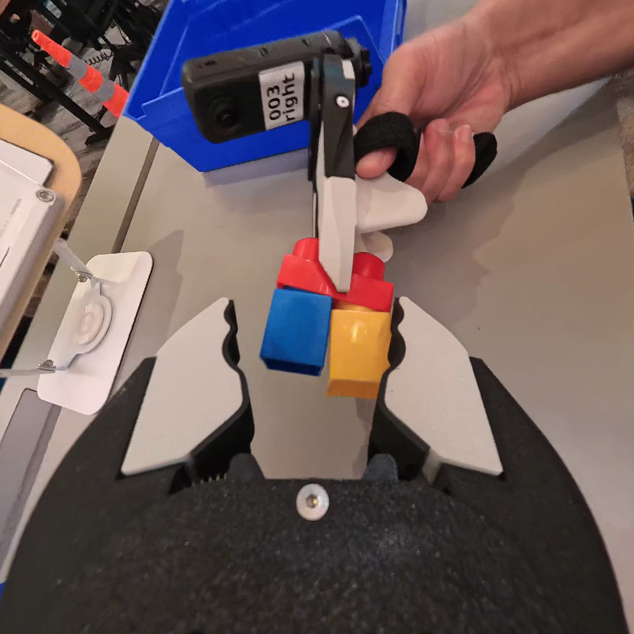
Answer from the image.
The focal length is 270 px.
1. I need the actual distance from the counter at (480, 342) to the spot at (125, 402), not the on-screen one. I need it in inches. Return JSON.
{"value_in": 8.3}
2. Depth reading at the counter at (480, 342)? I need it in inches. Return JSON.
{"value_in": 7.7}
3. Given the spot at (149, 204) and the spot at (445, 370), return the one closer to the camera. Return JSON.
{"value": "spot at (445, 370)"}
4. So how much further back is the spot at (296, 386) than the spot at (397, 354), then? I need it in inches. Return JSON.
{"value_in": 5.6}
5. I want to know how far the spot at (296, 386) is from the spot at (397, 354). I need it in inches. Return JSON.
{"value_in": 6.3}
